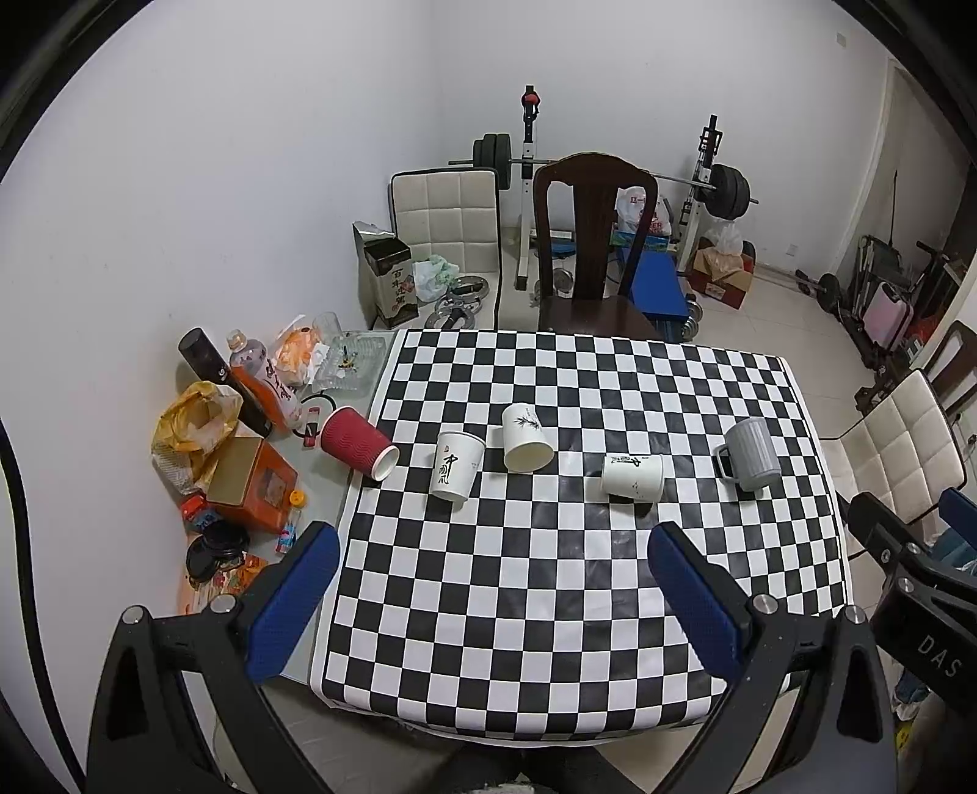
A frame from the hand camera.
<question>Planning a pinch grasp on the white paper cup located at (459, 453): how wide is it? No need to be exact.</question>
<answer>The width across the white paper cup located at (459, 453) works out to 0.06 m.</answer>
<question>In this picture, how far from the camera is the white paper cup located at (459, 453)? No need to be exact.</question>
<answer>In camera coordinates, the white paper cup located at (459, 453) has a depth of 0.52 m.</answer>
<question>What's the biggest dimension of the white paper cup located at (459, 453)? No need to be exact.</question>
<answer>The longest visible dimension of the white paper cup located at (459, 453) is 0.10 m.</answer>
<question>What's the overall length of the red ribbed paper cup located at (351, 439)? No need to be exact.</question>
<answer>End to end, the red ribbed paper cup located at (351, 439) spans about 0.13 m.</answer>
